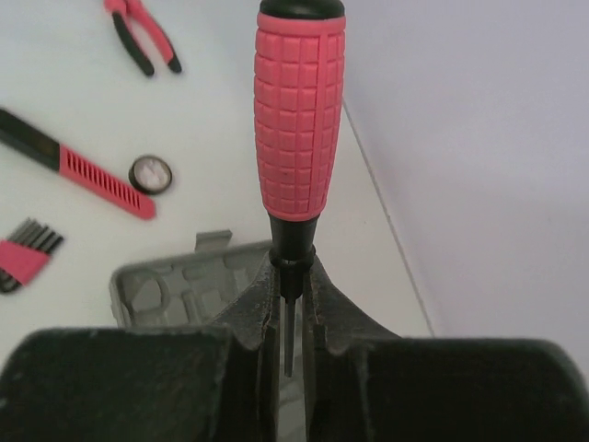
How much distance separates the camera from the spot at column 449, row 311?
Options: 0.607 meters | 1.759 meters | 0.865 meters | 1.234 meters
0.607 meters

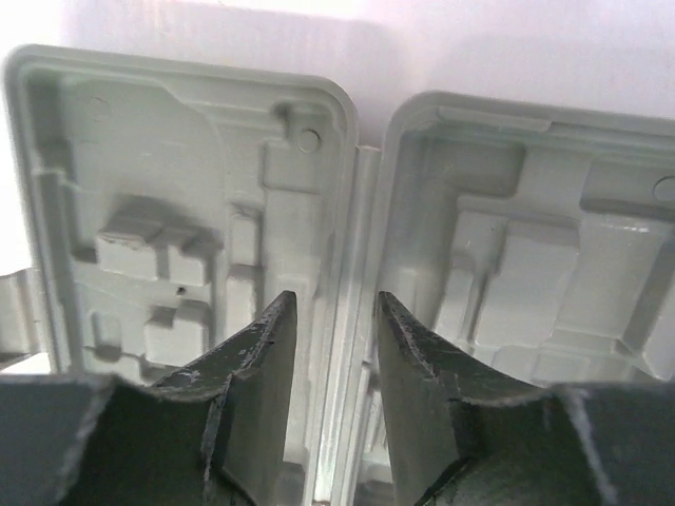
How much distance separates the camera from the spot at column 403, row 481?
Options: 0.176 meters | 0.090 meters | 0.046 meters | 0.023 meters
0.090 meters

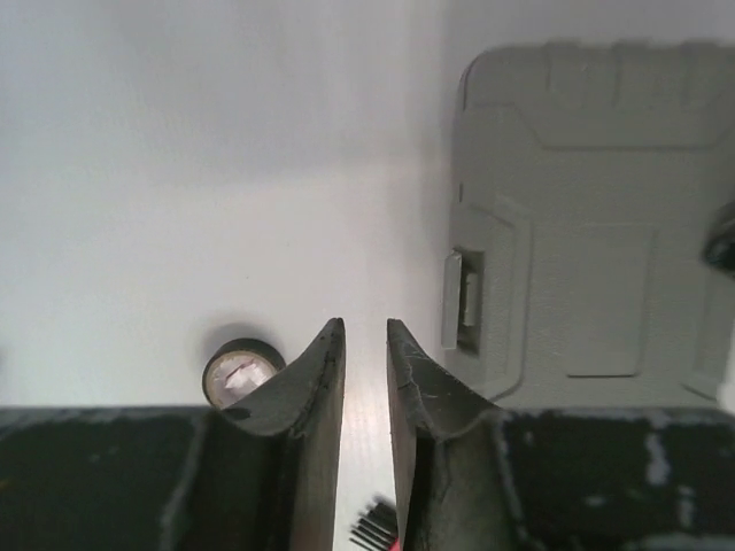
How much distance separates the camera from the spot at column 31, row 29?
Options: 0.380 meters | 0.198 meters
0.198 meters

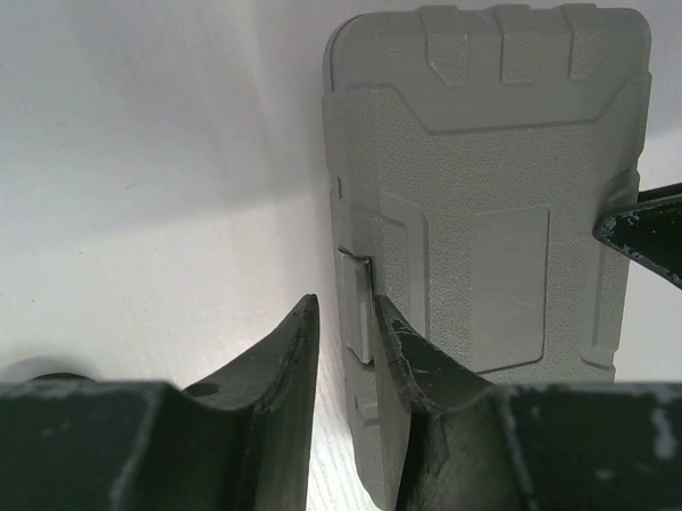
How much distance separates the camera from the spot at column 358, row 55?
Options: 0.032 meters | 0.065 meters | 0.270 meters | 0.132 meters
0.132 meters

